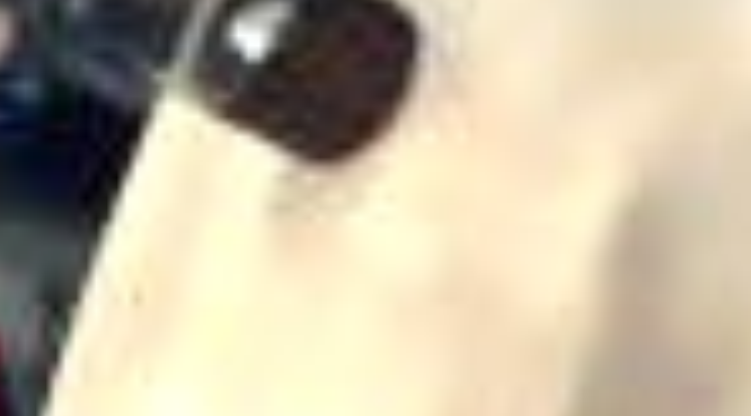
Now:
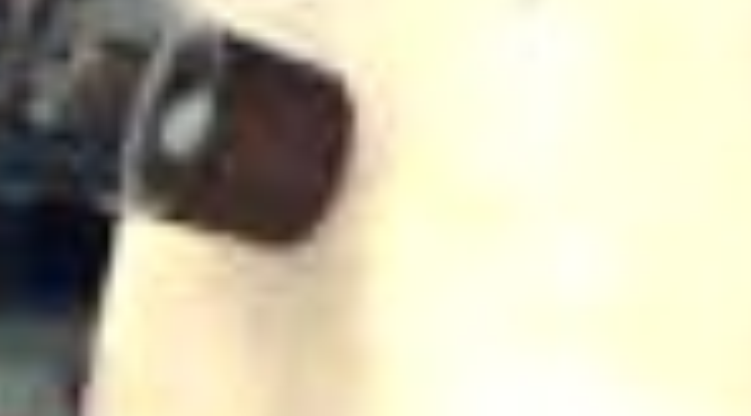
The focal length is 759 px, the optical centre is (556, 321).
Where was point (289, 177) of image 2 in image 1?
[352, 93]
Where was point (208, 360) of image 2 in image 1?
[224, 268]
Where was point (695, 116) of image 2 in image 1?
[739, 110]
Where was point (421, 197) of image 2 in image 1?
[460, 146]
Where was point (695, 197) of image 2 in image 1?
[728, 184]
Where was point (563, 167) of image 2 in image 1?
[606, 137]
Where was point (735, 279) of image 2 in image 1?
out of view
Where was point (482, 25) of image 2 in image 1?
out of view
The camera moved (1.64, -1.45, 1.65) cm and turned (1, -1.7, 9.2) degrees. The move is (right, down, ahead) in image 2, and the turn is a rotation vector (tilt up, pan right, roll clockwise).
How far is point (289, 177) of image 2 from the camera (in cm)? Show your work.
Match in image 1: (352, 93)
Lens distortion: too large to triangulate
Depth by eye ≈ 39.9 cm
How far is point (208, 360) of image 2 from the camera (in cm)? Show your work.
Match in image 1: (224, 268)
Lens distortion: too large to triangulate
Depth by eye ≈ 50.1 cm
